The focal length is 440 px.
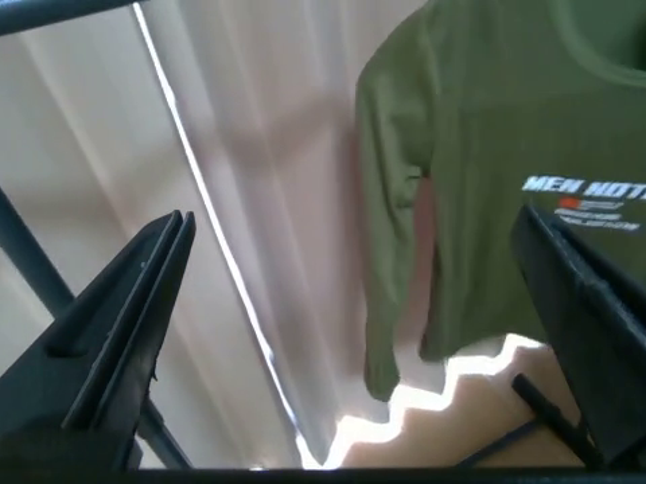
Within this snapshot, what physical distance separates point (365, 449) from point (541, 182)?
3.089 ft

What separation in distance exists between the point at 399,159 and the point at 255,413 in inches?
24.80

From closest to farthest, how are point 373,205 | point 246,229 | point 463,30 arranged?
point 463,30 → point 373,205 → point 246,229

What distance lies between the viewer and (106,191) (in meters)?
0.492

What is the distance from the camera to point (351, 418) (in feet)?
3.619

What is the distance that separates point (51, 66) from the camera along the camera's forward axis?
406 mm

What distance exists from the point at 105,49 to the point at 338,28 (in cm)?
25.3

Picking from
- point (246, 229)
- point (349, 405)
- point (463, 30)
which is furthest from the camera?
point (349, 405)

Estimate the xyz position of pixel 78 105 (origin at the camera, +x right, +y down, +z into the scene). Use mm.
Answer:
(-243, -136, 432)

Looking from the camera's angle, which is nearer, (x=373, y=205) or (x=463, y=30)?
(x=463, y=30)

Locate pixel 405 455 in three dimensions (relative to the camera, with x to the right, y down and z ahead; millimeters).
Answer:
(199, 516, 1059)

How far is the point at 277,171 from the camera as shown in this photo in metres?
0.590

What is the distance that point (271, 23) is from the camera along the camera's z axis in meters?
0.477

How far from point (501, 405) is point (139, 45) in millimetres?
1117

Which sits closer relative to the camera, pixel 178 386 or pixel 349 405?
pixel 178 386

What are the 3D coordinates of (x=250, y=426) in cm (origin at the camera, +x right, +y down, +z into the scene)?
(-14.0, 35.9, 84.9)

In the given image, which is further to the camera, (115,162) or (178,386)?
(178,386)

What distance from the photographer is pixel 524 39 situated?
288 millimetres

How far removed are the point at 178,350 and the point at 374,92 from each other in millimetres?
508

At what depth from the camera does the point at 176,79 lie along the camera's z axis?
18.20 inches

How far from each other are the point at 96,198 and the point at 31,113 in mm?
107

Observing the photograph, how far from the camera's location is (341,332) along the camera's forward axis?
2.808 ft

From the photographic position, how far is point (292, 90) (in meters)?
0.533
